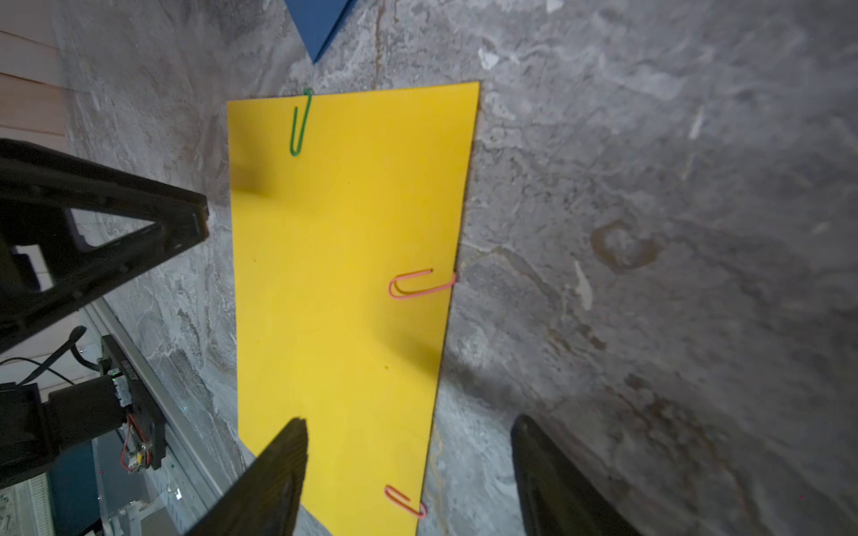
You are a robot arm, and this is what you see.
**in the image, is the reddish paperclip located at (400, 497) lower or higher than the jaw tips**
The reddish paperclip located at (400, 497) is lower in the image.

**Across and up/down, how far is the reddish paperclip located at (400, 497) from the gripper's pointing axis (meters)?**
To center the reddish paperclip located at (400, 497) on the tool axis, the gripper moves 0.006 meters to the left and 0.063 meters down.

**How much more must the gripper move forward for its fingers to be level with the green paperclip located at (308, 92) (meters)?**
The remaining forward travel before the fingers are even with the green paperclip located at (308, 92) is 0.094 meters.

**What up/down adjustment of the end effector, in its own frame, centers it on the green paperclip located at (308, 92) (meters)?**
The up/down move of the end effector in its own frame that lines it up with the green paperclip located at (308, 92) is 0.092 meters up.

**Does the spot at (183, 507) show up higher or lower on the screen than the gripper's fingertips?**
In the photo, the spot at (183, 507) appears lower than the gripper's fingertips.

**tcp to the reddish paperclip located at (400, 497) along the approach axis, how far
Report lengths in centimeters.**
Measured along the approach axis, the fingertips are short of the reddish paperclip located at (400, 497) by 1.5 centimeters.

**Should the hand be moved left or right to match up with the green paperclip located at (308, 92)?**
With respect to the fingers, the green paperclip located at (308, 92) is located on the left.

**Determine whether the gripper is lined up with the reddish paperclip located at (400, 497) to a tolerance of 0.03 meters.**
No.

